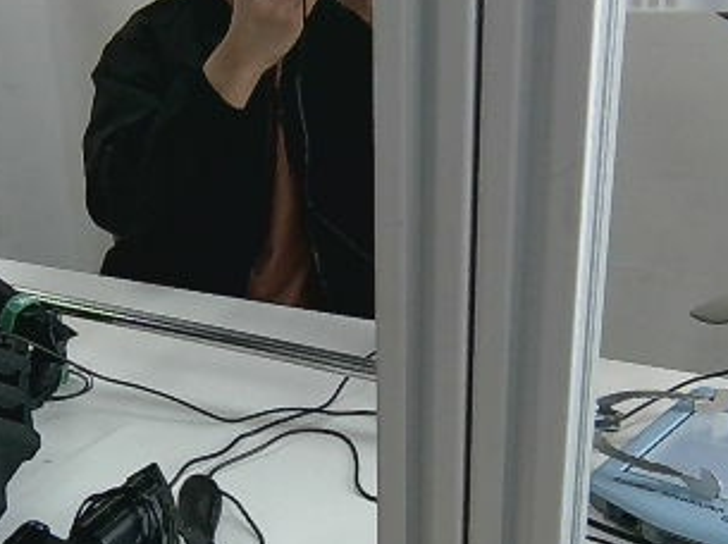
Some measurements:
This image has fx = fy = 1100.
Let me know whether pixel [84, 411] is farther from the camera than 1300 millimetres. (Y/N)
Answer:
N
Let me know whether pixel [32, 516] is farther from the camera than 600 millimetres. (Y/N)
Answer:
Y
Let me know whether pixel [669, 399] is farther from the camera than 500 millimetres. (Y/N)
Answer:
Y
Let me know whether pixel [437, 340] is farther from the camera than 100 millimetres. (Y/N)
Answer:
Y
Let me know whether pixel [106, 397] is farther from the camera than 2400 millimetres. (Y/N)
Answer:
N
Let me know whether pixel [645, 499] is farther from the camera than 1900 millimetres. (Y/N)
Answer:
N
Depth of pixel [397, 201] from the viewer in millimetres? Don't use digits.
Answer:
three hundred twenty-five millimetres
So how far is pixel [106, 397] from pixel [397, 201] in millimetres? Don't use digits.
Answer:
seven hundred fifty-seven millimetres
